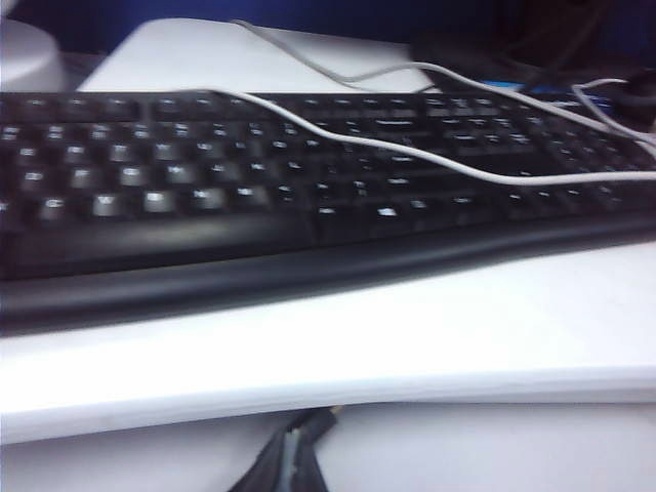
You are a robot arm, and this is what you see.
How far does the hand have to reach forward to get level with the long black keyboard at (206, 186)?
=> About 0.130 m along the axis.
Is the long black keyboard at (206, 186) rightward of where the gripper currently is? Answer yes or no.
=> no
